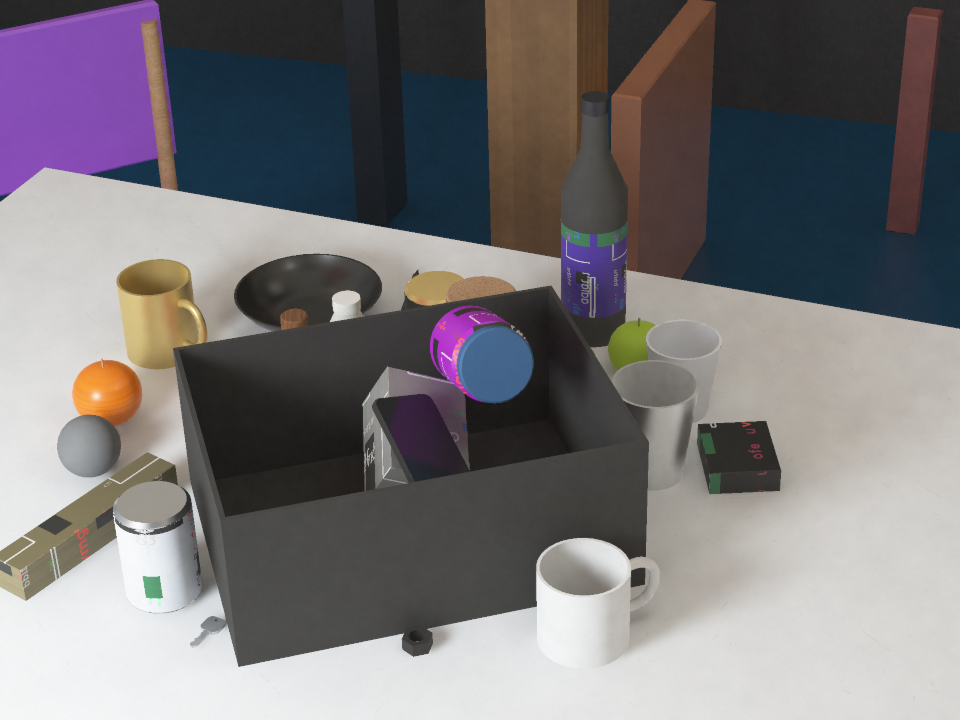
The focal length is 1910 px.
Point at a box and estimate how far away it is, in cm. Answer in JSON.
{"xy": [74, 530], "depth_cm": 189.5}
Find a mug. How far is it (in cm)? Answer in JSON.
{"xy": [587, 618], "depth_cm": 173.1}
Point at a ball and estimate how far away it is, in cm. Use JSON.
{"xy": [89, 446], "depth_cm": 199.4}
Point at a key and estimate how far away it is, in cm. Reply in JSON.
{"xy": [209, 628], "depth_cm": 181.9}
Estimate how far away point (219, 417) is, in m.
1.982
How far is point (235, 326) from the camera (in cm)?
228.7
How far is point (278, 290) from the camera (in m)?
2.334
